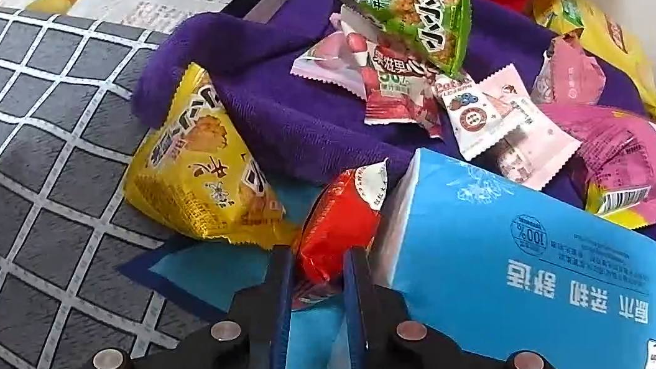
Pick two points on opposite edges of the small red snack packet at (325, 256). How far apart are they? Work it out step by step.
True span: about 5.9 cm
Edges: (300, 308), (372, 164)
Apparent span = sqrt((372 - 300)^2 + (308 - 164)^2) = 161 px
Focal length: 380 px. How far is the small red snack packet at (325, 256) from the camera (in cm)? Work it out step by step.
Depth = focal length * true span / apparent span = 380 * 5.9 / 161 = 13.9 cm
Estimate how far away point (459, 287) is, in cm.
10.6
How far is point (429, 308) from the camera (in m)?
0.103
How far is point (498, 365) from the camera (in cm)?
6.9
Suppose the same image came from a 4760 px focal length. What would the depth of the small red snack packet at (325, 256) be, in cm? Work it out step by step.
Depth = focal length * true span / apparent span = 4760 * 5.9 / 161 = 174.4 cm
